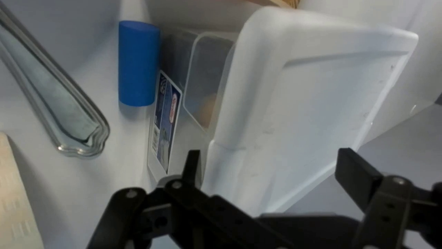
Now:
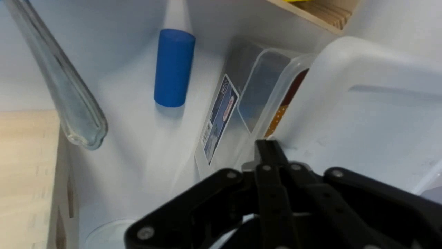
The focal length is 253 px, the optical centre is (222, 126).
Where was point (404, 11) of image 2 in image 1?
out of view
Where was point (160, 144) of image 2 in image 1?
[128, 151]
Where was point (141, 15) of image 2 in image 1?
[93, 6]
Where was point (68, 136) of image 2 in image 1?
[58, 148]
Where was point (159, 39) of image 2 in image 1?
[119, 32]
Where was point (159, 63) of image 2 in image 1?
[121, 58]
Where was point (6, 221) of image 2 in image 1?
out of view
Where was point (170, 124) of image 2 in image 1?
[137, 127]
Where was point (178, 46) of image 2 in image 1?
[143, 37]
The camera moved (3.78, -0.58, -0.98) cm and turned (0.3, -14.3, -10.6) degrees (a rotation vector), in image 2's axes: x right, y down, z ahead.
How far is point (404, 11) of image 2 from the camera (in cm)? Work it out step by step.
In image 1: out of view, so can't triangulate
Depth by eye ≈ 31.9 cm
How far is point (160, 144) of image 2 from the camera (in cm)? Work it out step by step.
In image 1: (128, 151)
Lens distortion: small
With the camera's turn undone = (128, 151) rotated by (-0.3, 14.3, 10.6) degrees = (192, 140)
Parallax in x = 192 − 160 = 32 px
Pixels from centre = 192 − 222 = -30 px
Depth = (focal length × move right − pixels from centre × move ahead) ÷ parallax = (253 × 3.78 − (-30) × (-0.98)) ÷ 32 = (956.34 − 29.4) ÷ 32 = 926.94 ÷ 32 = 29.0 cm
